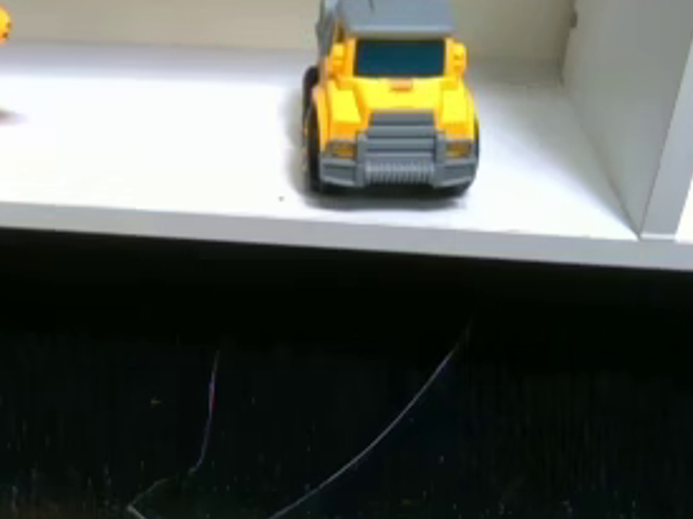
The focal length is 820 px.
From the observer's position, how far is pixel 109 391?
1.159ft

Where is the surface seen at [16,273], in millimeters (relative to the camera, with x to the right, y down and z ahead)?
(-181, 8, 434)

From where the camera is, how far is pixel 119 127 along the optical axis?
369 mm

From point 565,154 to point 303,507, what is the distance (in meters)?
0.183

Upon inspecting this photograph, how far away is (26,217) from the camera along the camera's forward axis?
30.7cm

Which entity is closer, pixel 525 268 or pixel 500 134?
pixel 500 134

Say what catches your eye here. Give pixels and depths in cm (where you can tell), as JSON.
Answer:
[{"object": "truck", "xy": [391, 79], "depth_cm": 29.6}, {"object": "thin thread", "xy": [341, 472]}]

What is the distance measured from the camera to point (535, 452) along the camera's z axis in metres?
0.337

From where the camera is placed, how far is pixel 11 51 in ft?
1.493

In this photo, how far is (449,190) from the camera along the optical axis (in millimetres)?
315

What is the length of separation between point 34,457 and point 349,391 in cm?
13.7

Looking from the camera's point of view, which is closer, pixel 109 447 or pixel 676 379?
pixel 109 447

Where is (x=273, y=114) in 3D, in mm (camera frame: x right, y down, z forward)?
(-35, -68, 387)

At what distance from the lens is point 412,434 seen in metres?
0.342

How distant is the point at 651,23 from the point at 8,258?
0.341 m

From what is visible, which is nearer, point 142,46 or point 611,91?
point 611,91

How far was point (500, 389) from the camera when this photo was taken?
1.218 ft

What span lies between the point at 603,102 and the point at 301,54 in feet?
0.579
